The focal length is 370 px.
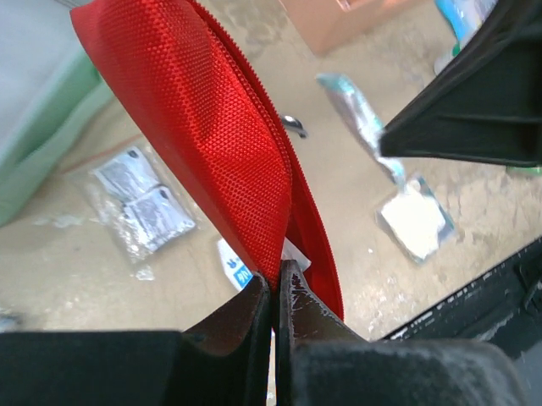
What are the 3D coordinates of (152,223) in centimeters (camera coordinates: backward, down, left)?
(-36.8, 2.0, 11.5)

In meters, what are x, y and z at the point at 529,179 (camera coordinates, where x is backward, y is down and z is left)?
(-0.518, -0.036, -0.393)

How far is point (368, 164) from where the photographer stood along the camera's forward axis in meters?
0.456

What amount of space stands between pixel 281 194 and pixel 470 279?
44.5 cm

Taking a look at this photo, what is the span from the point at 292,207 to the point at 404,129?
0.095 m

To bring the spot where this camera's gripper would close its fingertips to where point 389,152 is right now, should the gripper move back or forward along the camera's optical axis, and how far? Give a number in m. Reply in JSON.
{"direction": "forward", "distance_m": 0.053}

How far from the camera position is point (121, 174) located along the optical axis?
378mm

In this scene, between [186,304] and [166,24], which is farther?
[186,304]

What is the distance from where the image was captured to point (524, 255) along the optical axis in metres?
0.484

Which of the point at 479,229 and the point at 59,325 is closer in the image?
the point at 59,325

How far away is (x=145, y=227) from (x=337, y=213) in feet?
0.700

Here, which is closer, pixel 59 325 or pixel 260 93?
pixel 260 93

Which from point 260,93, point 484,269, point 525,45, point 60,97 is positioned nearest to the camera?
point 260,93

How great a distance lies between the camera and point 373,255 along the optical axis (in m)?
0.433

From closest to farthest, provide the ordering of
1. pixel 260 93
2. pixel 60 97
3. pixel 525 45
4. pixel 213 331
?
pixel 213 331 → pixel 260 93 → pixel 525 45 → pixel 60 97

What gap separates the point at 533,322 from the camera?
0.458m

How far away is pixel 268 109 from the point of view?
0.354ft

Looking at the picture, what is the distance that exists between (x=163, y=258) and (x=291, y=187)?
0.290m

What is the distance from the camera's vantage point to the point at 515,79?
161 millimetres

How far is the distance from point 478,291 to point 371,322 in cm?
16.1

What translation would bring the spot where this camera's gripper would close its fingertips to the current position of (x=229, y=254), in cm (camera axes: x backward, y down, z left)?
(-22.8, 2.6, 4.7)

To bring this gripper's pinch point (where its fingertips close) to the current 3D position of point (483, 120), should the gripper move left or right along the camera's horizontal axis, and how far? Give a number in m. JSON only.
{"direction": "right", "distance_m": 0.104}

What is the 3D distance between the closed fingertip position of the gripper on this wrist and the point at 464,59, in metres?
0.134

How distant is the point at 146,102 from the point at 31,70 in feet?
1.213

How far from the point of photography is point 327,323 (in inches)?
3.31

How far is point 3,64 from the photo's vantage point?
378 mm

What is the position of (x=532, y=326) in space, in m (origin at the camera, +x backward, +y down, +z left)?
(-0.456, 0.167, -0.351)
